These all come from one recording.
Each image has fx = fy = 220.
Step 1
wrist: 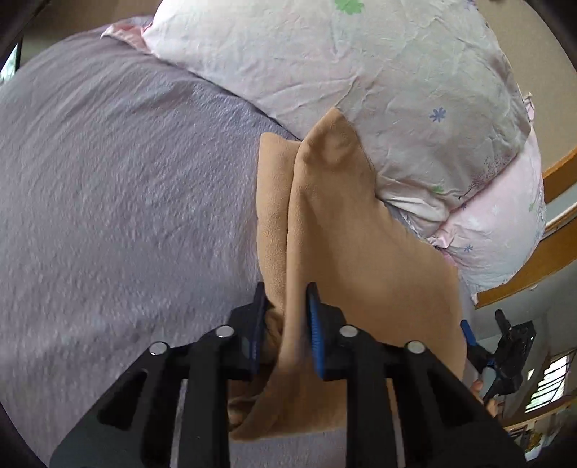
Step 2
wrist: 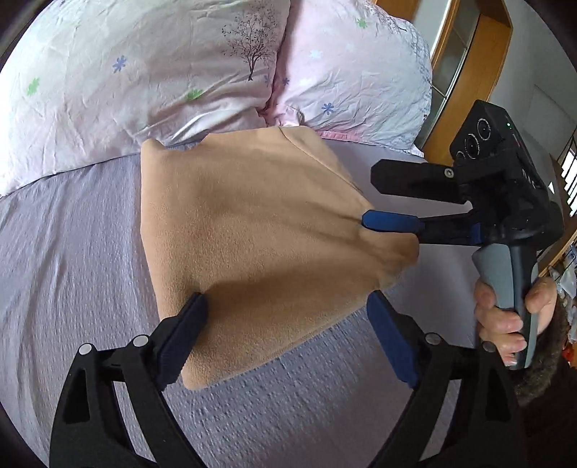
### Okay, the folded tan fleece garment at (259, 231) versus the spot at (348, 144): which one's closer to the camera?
the folded tan fleece garment at (259, 231)

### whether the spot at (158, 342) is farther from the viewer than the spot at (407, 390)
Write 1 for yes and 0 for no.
0

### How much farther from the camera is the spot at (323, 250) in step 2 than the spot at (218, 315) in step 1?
1.7 inches

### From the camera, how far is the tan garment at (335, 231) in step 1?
~6.6 inches

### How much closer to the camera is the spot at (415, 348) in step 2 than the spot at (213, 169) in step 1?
3.0 inches

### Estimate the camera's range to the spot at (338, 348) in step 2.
~5.6 inches

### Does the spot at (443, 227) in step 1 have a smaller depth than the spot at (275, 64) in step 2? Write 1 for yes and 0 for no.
0

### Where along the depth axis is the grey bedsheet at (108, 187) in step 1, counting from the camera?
~3.5 inches

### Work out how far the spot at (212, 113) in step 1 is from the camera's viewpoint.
~6.3 inches

